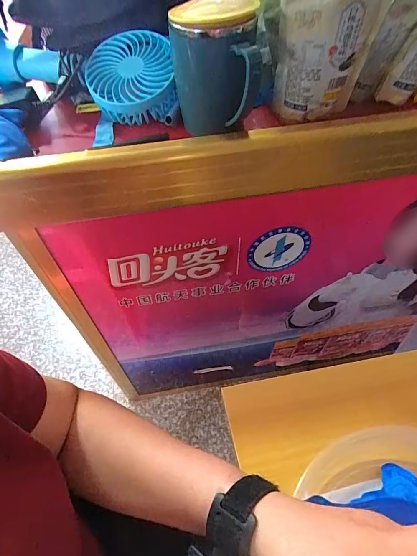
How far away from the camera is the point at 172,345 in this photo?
0.638m

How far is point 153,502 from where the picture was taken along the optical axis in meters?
0.279

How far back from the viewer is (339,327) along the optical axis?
2.308 feet

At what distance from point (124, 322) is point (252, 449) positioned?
0.471 metres

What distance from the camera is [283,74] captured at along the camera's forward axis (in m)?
0.327

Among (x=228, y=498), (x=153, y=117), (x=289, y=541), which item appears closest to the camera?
(x=289, y=541)

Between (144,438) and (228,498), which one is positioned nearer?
(228,498)

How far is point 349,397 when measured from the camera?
14.70 inches

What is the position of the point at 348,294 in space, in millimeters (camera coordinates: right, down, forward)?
(250, 30, 594)

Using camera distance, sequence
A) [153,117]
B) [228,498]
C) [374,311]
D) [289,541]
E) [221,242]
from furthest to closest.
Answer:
[374,311], [221,242], [153,117], [228,498], [289,541]

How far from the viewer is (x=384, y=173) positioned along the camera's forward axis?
369mm

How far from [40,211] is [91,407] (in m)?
0.200

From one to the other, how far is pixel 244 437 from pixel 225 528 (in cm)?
13.2

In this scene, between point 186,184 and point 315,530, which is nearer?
point 315,530

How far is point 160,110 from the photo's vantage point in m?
0.353

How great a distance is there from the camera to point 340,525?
0.211 m

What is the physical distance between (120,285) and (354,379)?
323 millimetres

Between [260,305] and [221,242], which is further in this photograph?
[260,305]

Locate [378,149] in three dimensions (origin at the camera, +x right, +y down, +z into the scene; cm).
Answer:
(17.4, -13.3, 34.0)

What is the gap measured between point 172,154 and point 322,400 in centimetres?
30.8

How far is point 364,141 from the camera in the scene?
0.330 metres

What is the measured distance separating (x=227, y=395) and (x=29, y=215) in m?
0.287

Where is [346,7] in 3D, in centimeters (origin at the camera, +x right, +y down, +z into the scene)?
(11.8, -23.2, 28.1)
